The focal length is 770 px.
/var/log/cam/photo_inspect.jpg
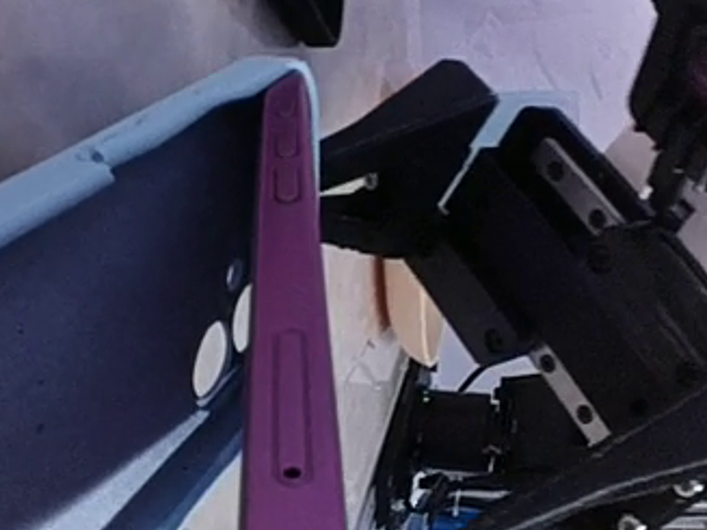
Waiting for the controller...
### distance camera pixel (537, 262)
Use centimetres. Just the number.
21.8

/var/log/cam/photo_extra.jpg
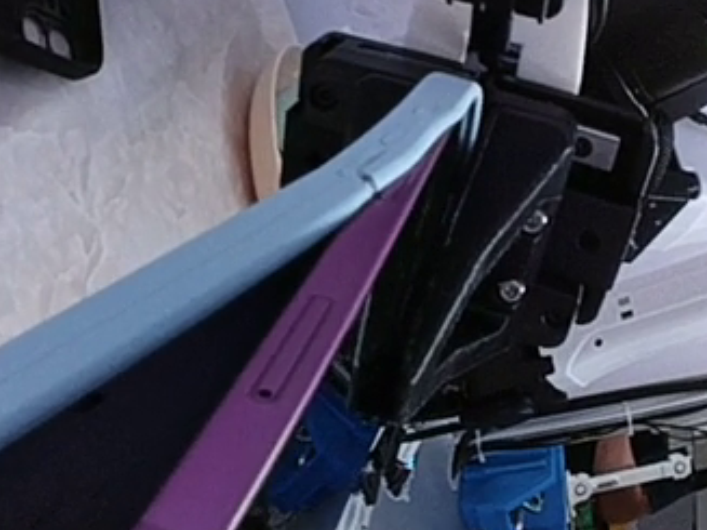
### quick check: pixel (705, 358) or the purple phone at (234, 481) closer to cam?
purple phone at (234, 481)

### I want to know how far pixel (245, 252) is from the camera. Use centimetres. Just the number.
9.0

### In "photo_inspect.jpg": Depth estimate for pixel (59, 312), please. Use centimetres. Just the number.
11.1

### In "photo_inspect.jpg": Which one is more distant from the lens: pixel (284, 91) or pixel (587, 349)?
pixel (587, 349)

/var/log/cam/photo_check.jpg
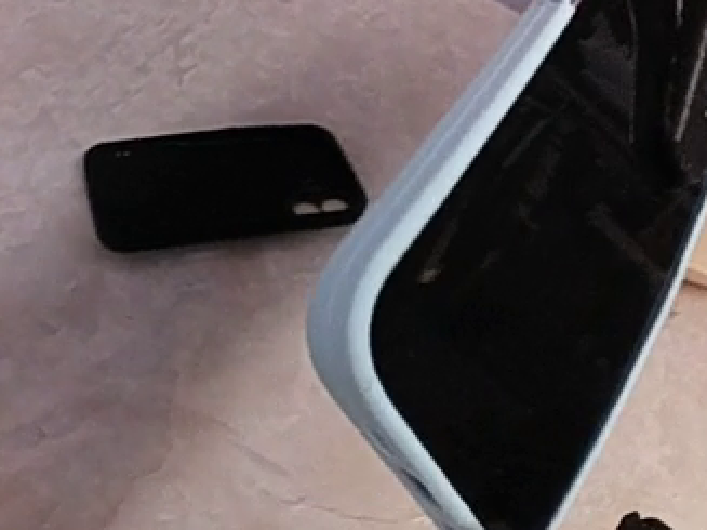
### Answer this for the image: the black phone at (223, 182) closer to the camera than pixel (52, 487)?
no

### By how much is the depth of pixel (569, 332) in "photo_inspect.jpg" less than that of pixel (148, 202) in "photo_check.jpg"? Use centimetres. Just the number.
18.5

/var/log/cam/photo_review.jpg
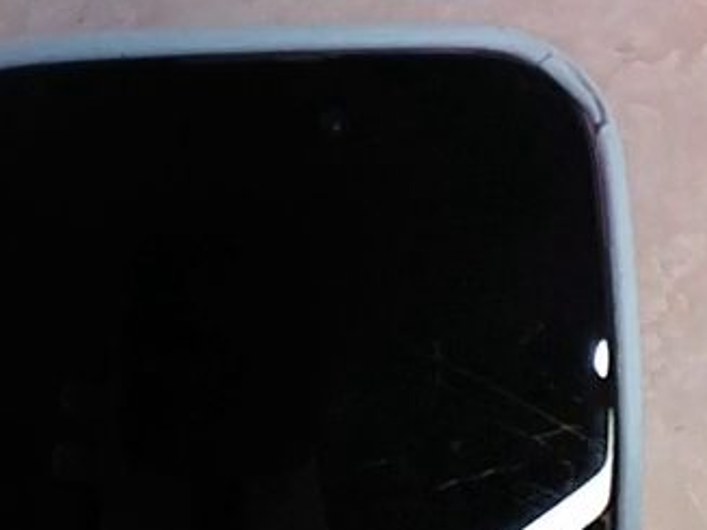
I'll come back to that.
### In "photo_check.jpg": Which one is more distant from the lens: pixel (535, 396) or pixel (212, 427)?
pixel (212, 427)

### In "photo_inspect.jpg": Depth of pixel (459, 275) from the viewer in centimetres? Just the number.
23.5

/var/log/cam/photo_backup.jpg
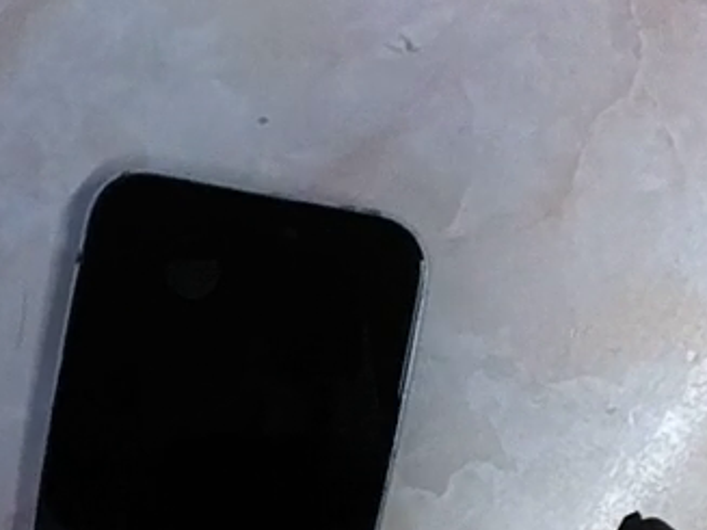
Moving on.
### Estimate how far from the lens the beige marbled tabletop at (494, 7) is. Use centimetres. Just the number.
16.8

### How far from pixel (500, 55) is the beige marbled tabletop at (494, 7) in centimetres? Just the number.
1.2

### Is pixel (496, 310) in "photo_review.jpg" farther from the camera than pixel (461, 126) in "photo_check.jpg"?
no

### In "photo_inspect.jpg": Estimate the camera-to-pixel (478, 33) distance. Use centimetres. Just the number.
65.7

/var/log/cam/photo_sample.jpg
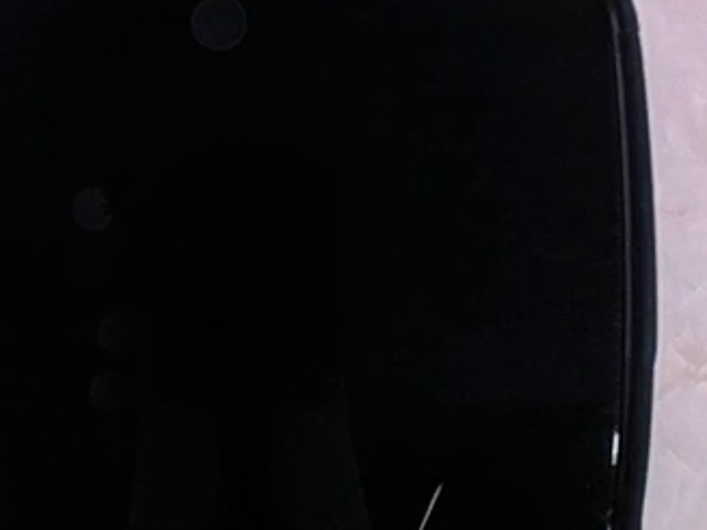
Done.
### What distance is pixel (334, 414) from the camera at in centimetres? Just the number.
7.5

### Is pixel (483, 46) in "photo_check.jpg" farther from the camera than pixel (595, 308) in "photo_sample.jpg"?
yes

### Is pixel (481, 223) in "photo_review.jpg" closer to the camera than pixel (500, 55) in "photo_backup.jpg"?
yes

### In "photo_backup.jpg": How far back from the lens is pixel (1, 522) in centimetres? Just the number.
15.3

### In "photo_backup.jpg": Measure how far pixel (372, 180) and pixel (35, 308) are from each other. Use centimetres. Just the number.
7.9

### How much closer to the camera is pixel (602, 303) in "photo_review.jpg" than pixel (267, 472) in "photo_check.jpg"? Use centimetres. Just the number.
25.0

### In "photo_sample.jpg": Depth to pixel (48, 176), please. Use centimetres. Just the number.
7.2

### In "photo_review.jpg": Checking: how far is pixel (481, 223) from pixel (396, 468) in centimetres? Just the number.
2.3

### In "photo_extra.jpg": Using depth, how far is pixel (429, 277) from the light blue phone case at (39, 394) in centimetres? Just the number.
9.8

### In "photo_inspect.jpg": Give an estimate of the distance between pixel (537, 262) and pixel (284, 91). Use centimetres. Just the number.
10.6

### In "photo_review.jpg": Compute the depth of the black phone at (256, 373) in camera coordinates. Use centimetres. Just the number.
6.7

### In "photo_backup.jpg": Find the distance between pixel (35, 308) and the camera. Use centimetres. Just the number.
15.7

